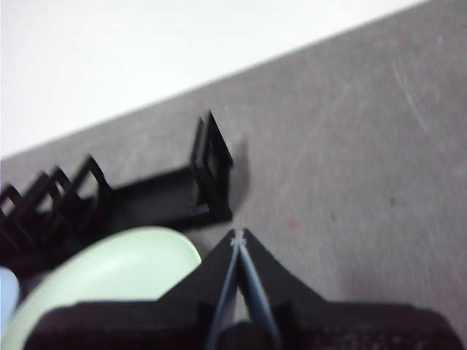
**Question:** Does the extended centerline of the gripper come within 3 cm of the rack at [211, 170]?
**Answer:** No.

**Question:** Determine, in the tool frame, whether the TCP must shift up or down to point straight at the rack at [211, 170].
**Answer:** Down.

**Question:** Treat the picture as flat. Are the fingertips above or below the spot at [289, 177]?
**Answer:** Below.

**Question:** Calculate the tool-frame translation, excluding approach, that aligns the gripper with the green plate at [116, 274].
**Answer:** Left 13 cm, then down 15 cm.

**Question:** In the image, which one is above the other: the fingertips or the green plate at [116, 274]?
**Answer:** The fingertips.

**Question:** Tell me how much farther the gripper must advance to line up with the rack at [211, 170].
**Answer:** 21 cm.

